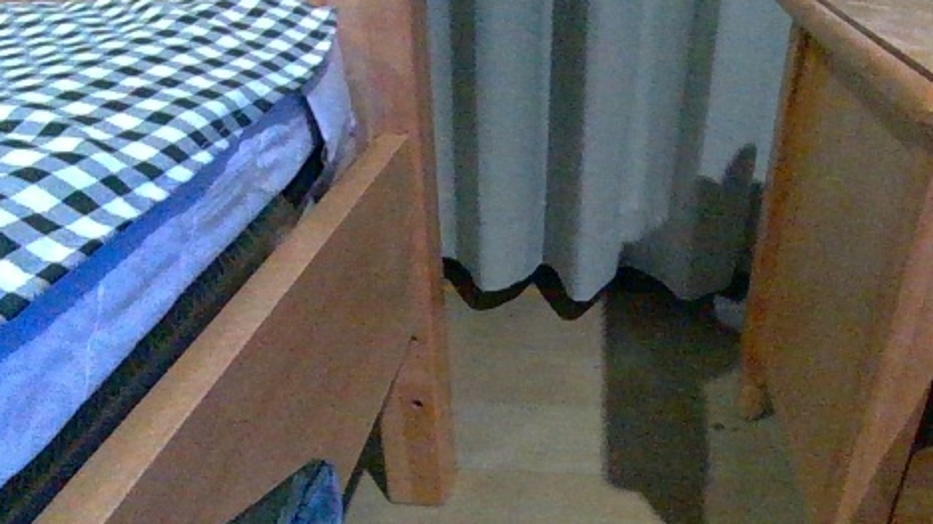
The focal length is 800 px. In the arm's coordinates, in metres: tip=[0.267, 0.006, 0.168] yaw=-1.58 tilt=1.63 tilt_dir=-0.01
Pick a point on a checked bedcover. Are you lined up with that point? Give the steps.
Checked bedcover: at (106, 98)
Where the gripper would land if it went straight down: below the image
Gap right in the image ~ -0.209 m
Gap up in the image ~ 0.262 m
Image right, in the arm's axes = (cos(yaw), sin(yaw)) = (cos(-1.58), sin(-1.58)) = (-0.009, -1.000)
Image up, in the arm's axes = (-sin(yaw), cos(yaw)) = (1.000, -0.009)
Move = gap right * image right + gap up * image up = -0.209 * (-0.009, -1.000) + 0.262 * (1.000, -0.009) = (0.264, 0.207) m
New position = tip + move = (0.267, 0.006) + (0.264, 0.207) = (0.531, 0.213) m
Length of the move = sqrt(0.264**2 + 0.207**2) = 0.335 m
Lined up (within 0.02 m)? 0.335 >= 0.02, so no
